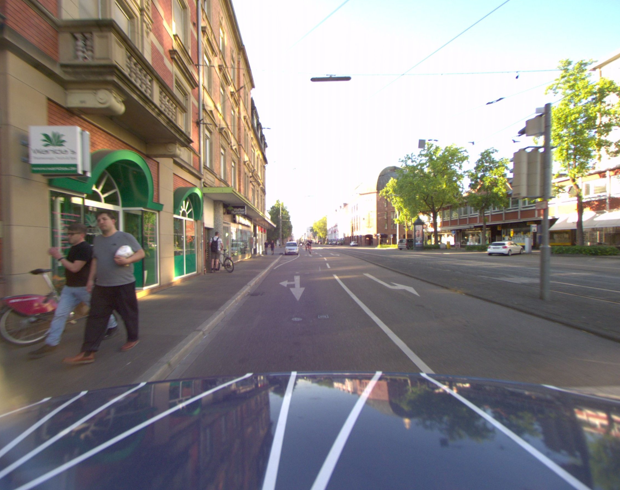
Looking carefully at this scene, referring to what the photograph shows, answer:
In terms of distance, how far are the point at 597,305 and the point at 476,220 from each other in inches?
1599

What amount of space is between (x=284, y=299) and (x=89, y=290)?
16.4 feet

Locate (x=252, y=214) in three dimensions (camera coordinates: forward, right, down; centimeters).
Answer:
(1859, -446, -229)

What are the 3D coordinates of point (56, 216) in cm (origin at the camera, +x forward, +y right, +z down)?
(431, -467, -53)

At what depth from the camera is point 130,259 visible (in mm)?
3108

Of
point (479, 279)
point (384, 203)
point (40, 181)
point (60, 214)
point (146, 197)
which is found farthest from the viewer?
point (384, 203)

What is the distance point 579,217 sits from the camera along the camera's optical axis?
2406 centimetres

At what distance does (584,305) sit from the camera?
6.43 metres

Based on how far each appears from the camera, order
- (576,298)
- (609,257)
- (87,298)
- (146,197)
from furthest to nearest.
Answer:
(609,257)
(576,298)
(146,197)
(87,298)

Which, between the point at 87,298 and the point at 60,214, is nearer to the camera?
the point at 87,298

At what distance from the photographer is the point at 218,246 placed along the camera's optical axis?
467 inches

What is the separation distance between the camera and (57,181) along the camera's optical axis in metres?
3.41

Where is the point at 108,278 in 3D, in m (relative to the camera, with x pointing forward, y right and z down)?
(2.96, -2.53, 0.42)

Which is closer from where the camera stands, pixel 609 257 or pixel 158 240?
pixel 158 240

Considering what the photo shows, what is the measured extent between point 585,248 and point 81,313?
118 feet

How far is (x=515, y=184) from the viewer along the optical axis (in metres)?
6.10

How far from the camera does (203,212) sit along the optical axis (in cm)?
1147

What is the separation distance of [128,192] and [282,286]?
575 cm

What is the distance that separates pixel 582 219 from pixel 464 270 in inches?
777

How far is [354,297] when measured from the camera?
7715mm

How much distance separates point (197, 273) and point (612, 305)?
1267 cm

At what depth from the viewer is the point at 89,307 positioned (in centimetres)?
296

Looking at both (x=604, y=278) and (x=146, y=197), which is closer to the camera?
(x=146, y=197)
